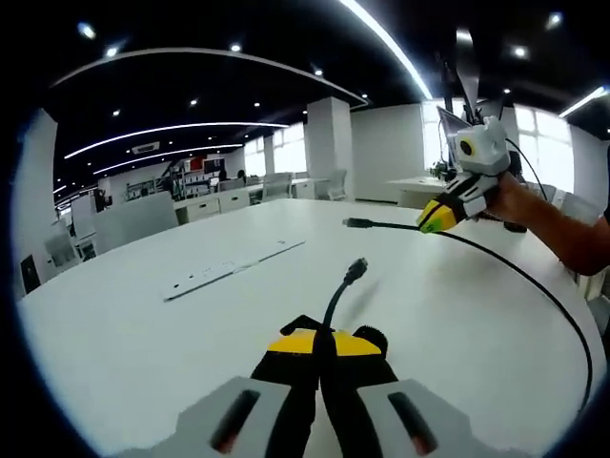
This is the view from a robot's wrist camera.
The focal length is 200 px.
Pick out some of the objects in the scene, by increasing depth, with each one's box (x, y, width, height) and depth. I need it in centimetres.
white power strip: [162, 239, 143, 62], 27.3 cm
computer monitor: [437, 107, 34, 60], 54.8 cm
white cabinet: [186, 198, 34, 24], 201.0 cm
white desk: [387, 177, 59, 32], 218.5 cm
white cabinet: [218, 189, 32, 24], 225.1 cm
office chair: [254, 173, 38, 30], 253.7 cm
white cabinet: [294, 181, 21, 18], 308.1 cm
office chair: [218, 178, 27, 14], 365.6 cm
office chair: [328, 169, 19, 31], 367.2 cm

